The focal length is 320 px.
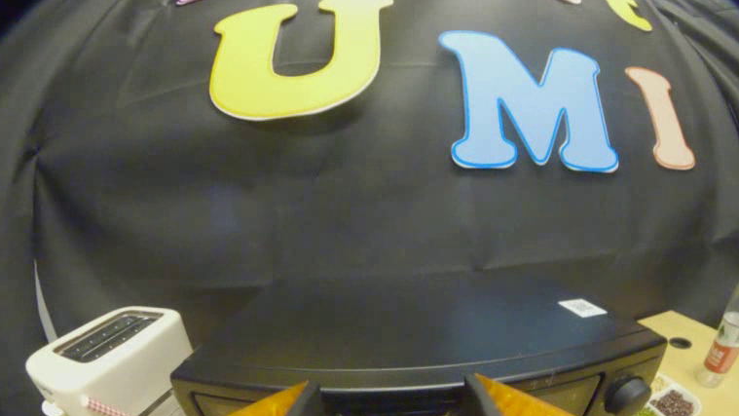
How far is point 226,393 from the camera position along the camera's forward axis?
14.1cm

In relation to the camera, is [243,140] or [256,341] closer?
[256,341]

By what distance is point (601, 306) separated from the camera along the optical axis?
0.215 meters

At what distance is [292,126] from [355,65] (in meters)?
0.158

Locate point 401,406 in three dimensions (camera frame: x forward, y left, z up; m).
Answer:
(0.135, -0.017, -0.121)

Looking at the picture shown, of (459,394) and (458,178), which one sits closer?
(459,394)

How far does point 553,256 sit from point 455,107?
33.8 cm

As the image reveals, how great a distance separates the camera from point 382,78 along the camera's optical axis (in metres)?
0.489

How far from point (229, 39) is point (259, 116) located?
9.90 inches

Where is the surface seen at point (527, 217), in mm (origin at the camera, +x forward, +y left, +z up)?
(479, -265, -12)

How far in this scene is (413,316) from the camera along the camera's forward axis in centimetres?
24.5

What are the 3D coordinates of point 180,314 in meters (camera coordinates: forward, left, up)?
(0.461, 0.348, -0.205)

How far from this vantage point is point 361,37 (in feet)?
1.605

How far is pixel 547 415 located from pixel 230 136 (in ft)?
1.774

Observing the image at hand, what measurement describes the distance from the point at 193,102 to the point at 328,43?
0.271 m

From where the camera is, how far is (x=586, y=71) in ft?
1.659

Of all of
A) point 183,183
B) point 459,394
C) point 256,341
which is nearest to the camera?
point 459,394

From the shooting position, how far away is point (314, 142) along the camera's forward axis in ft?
1.566

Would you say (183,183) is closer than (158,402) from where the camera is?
No

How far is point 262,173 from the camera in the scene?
0.472 metres

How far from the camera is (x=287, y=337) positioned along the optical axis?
0.690ft

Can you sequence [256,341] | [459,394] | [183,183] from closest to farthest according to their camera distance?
[459,394] → [256,341] → [183,183]

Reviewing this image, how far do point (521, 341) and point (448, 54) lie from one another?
0.536 meters
